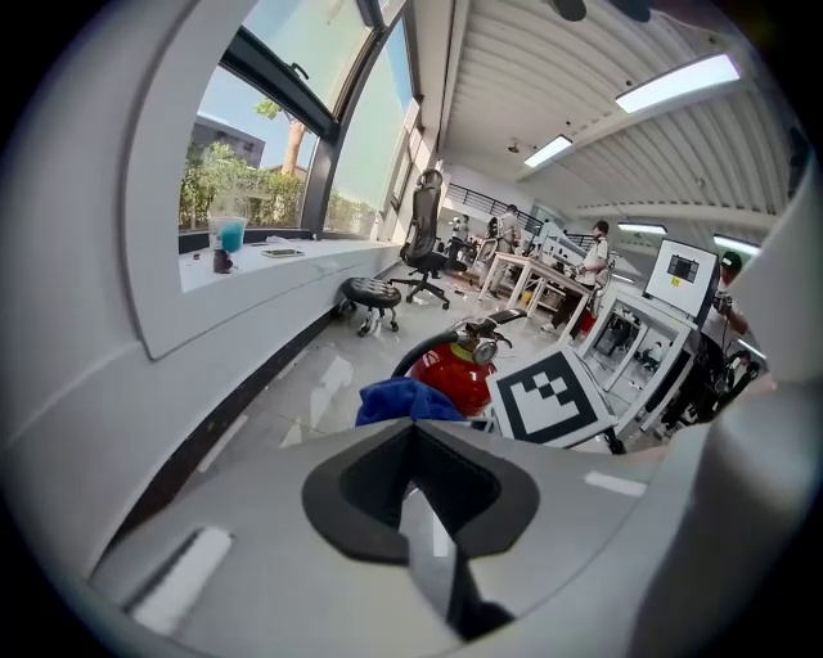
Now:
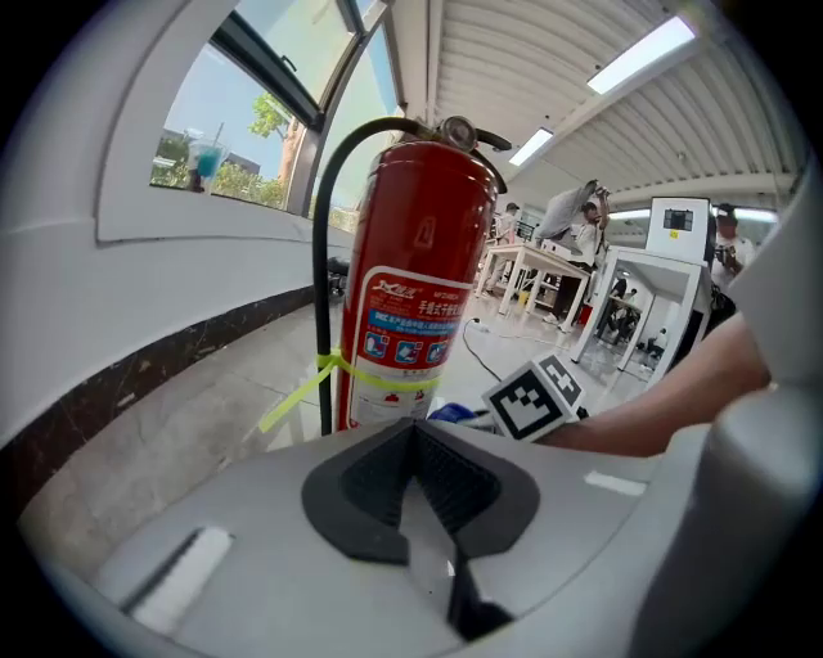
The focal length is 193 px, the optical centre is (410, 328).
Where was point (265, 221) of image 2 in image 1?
[291, 274]
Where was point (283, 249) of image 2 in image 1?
[306, 290]
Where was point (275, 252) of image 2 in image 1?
[300, 296]
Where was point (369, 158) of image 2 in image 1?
[382, 156]
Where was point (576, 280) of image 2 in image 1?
[578, 295]
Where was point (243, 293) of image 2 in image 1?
[276, 341]
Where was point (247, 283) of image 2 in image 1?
[279, 331]
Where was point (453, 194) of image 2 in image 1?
[468, 410]
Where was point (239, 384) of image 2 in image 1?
[291, 429]
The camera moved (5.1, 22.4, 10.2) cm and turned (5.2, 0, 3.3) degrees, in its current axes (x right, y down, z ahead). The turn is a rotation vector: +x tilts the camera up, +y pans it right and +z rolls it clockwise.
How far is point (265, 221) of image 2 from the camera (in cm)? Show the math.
Same point in image 1: (291, 274)
Lens distortion: too large to triangulate
Depth ≈ 46.4 cm
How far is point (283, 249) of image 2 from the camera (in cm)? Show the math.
Same point in image 1: (306, 290)
Lens distortion: too large to triangulate
Depth ≈ 59.4 cm
